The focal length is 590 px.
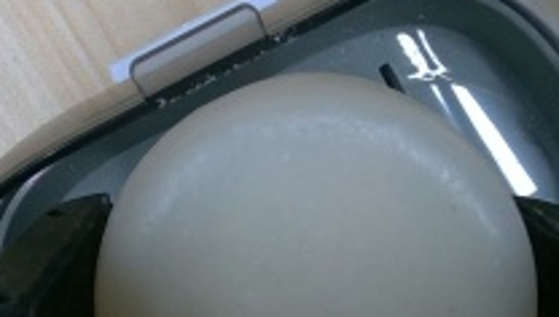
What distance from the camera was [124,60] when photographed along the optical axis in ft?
0.491

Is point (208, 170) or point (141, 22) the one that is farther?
point (141, 22)

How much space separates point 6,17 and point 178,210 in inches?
3.92

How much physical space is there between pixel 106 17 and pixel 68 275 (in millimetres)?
92

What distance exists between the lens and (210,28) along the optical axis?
14.5 centimetres

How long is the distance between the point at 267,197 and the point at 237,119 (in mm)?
11

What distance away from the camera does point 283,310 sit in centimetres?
7.6

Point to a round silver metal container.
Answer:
[477, 76]

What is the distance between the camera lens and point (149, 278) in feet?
0.252

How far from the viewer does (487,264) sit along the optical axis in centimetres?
7.8

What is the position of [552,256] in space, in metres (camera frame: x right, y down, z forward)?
(0.039, 0.014, 0.084)

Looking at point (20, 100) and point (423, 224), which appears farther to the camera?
point (20, 100)

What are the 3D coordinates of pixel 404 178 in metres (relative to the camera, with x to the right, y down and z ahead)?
(0.016, 0.003, 0.076)

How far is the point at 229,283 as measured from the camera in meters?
0.076

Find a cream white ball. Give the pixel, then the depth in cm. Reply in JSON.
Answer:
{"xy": [313, 288], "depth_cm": 7.6}

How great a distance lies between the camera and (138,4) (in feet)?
0.489

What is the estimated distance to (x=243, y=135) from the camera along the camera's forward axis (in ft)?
0.249

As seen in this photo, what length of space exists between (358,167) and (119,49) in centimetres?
9.4
